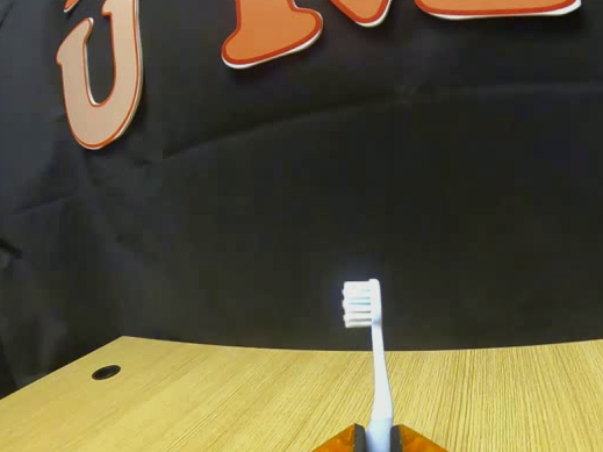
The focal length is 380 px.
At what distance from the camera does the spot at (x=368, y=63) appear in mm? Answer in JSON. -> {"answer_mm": 320}
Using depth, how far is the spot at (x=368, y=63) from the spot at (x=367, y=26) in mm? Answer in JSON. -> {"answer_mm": 45}
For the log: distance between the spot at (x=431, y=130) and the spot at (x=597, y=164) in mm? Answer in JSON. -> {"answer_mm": 160}
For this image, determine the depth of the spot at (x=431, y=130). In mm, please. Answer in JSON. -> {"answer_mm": 317}
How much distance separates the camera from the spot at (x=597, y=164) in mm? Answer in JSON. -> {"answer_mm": 251}
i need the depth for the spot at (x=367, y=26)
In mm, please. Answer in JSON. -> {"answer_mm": 305}
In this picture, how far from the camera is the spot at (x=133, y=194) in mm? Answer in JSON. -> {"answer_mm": 529}
